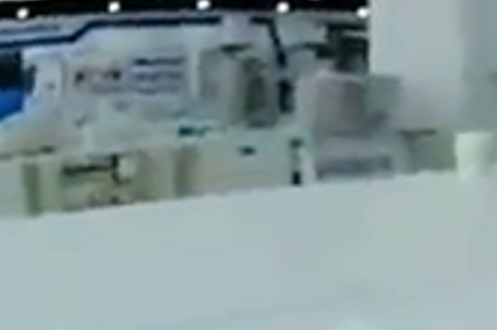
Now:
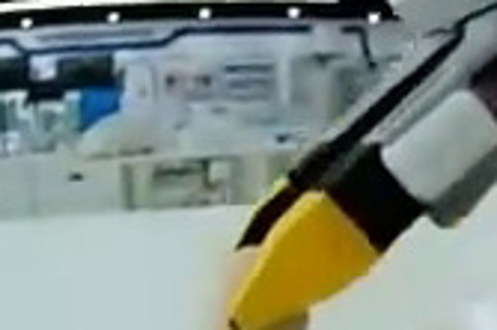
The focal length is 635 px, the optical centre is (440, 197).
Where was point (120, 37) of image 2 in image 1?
[29, 33]
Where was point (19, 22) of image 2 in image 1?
out of view
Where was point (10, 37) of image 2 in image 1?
out of view
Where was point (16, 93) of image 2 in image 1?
out of view
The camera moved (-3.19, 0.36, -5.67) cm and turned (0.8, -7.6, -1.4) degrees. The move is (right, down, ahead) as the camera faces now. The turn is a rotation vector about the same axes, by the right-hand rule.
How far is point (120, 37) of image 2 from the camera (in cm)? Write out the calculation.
In image 1: (29, 33)
Lens distortion: too large to triangulate
Depth ≈ 513.7 cm
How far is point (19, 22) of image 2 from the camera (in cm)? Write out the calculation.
In image 1: out of view, so can't triangulate
Depth ≈ 495.7 cm
